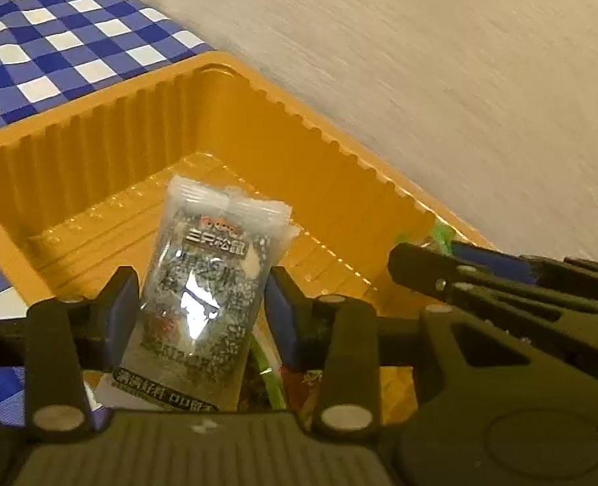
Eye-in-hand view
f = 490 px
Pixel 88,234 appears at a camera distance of 27.6 centimetres.
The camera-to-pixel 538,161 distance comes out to 33.3 centimetres.
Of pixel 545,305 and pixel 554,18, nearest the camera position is pixel 545,305.
